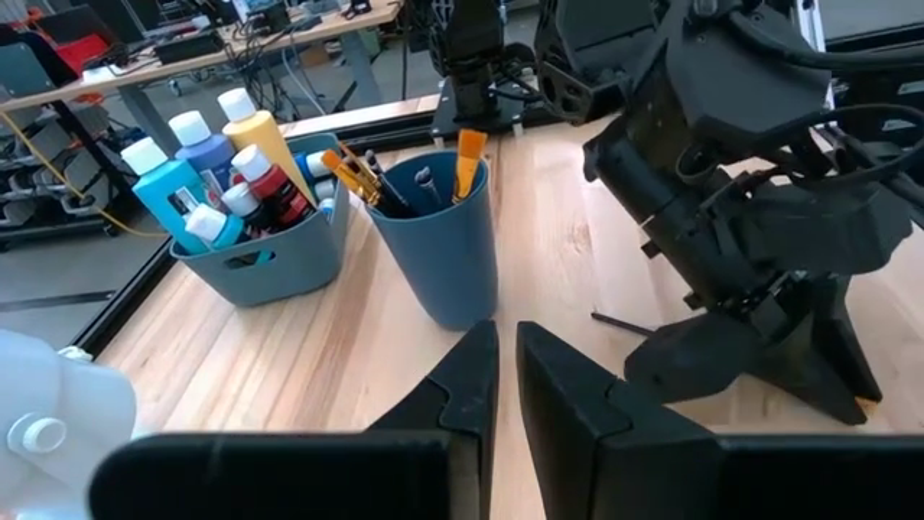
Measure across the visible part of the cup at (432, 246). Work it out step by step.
True size ~ 13.2 cm
Edges: (424, 153), (440, 325)
Size in pixels = sqrt((440 - 424)**2 + (325 - 153)**2) = 173 px
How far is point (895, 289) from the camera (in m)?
0.32
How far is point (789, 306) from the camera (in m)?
0.26
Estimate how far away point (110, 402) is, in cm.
29.1
